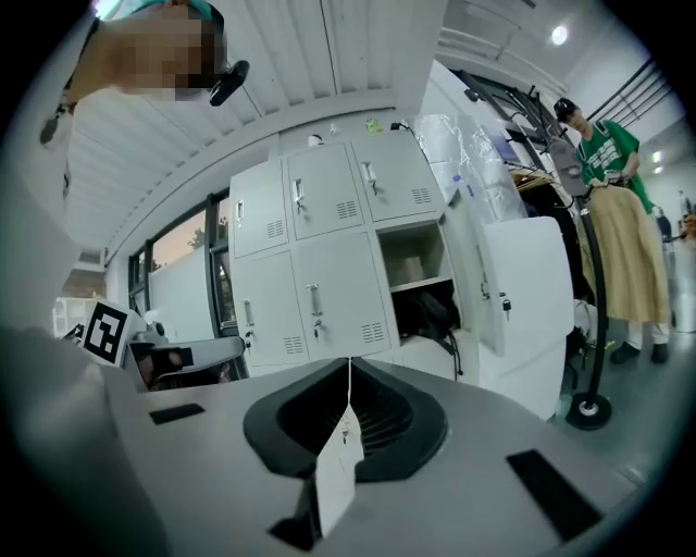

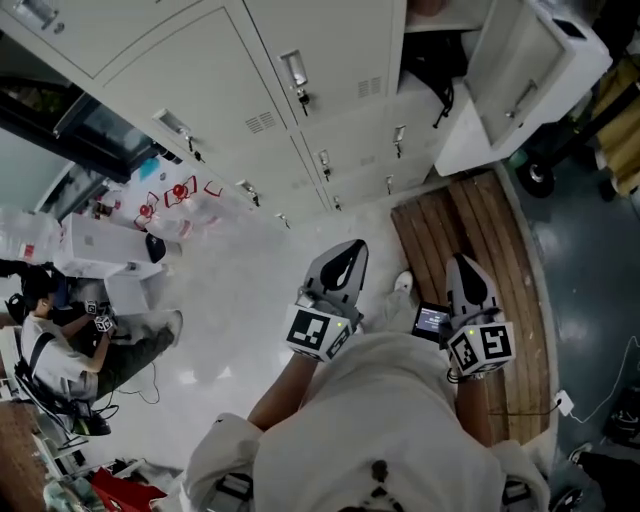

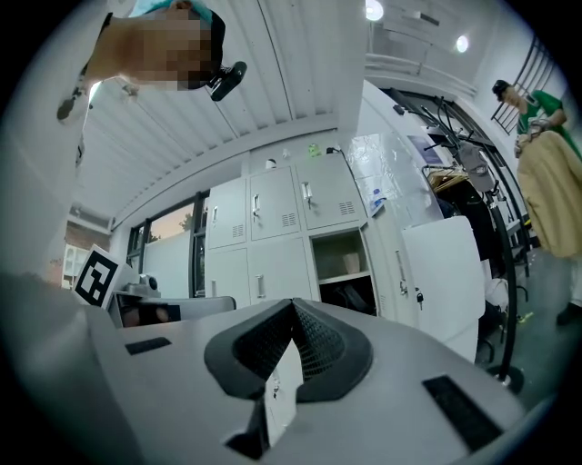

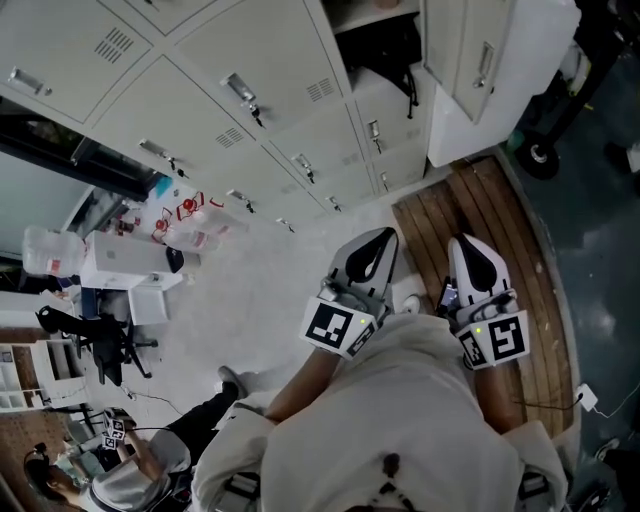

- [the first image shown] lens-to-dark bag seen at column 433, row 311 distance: 52.5 centimeters.
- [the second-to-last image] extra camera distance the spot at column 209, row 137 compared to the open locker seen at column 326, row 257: 47.1 centimeters.
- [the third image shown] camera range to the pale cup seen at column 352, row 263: 82.3 centimeters.
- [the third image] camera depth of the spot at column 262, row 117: 130.8 centimeters.
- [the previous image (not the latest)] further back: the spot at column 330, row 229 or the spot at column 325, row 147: The spot at column 325, row 147.
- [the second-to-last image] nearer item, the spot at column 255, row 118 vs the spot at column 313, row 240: The spot at column 313, row 240.
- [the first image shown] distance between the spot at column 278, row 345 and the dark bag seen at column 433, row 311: 56.3 centimeters.
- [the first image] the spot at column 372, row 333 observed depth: 52.5 centimeters.
